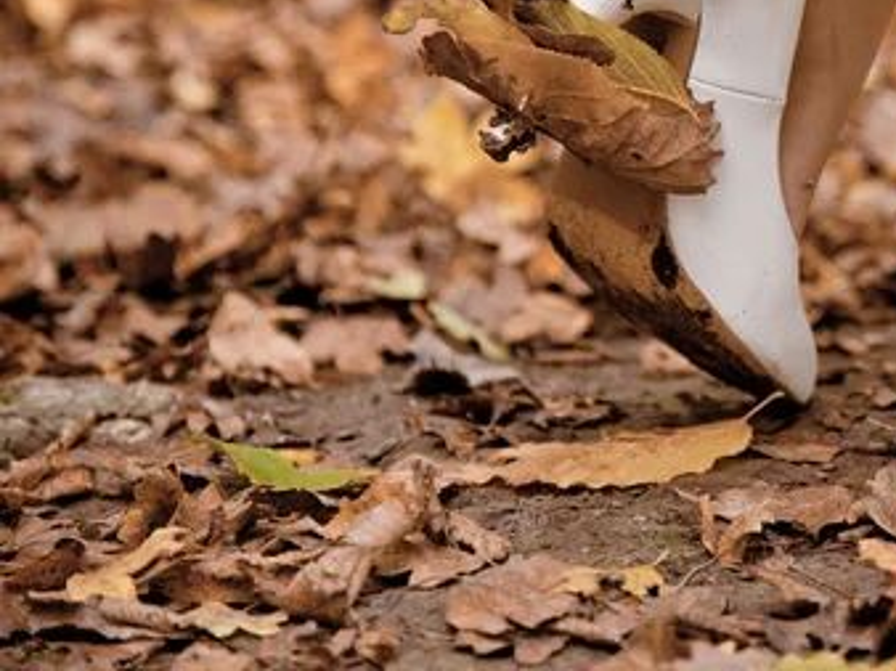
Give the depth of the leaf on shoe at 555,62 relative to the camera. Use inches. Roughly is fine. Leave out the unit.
34
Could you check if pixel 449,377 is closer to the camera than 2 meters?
yes
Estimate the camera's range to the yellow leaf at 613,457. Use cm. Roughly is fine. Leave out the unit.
93
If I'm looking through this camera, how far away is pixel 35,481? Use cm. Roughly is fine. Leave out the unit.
93
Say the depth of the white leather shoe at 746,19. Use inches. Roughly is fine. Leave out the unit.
37
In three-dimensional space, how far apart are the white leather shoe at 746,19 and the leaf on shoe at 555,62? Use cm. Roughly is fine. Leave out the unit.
9
